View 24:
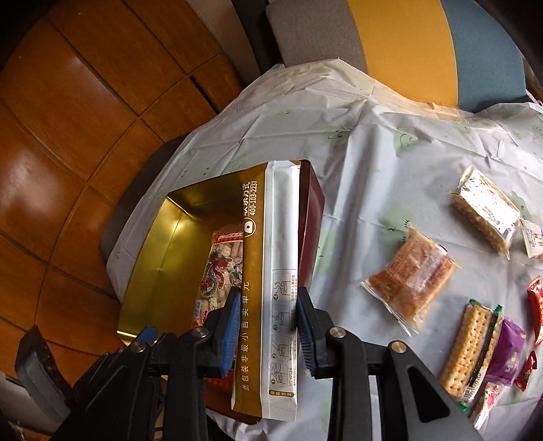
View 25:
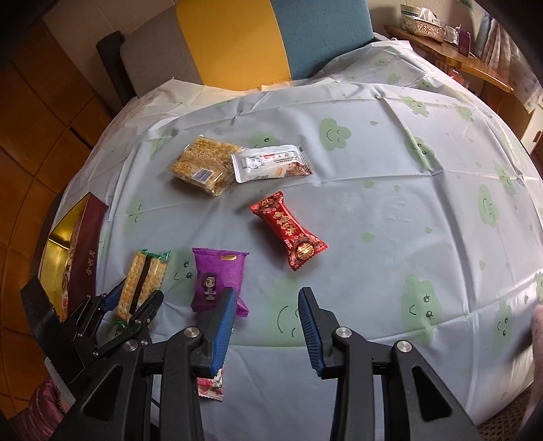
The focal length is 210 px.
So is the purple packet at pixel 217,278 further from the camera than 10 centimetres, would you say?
yes
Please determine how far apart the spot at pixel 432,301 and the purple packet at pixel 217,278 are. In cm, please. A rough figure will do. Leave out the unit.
20
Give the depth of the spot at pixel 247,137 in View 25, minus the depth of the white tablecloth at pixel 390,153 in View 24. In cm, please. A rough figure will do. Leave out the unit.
5
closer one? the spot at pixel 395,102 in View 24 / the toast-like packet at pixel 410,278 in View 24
toast-like packet at pixel 410,278 in View 24
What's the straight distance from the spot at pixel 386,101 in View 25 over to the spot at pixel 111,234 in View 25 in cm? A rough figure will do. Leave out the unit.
51
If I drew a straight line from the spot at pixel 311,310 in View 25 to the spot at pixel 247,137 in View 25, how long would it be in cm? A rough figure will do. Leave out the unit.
27
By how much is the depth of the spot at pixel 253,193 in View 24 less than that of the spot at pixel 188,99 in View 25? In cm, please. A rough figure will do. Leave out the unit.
47
